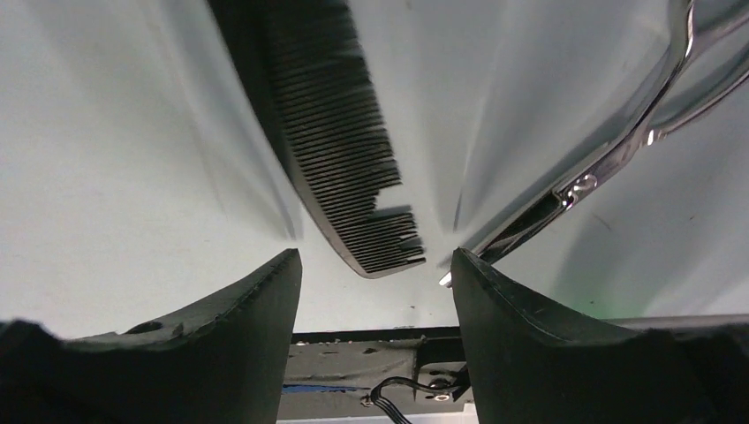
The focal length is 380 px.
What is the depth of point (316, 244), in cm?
15.5
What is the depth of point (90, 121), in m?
0.113
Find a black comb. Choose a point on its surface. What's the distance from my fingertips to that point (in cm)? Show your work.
Where the fingertips would meet: at (376, 257), depth ≈ 14.9 cm
Black comb: at (292, 43), depth ≈ 9.8 cm
Ahead = object depth - fingertip depth = 9.8 - 14.9 = -5.1 cm
Right of the fingertips ≈ -2.2 cm
Down from the fingertips ≈ -6.1 cm
Total distance = √(ahead² + right² + down²) = √((-5.1)² + (-2.2)² + (-6.1)²) = 8.2 cm
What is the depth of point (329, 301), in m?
0.186
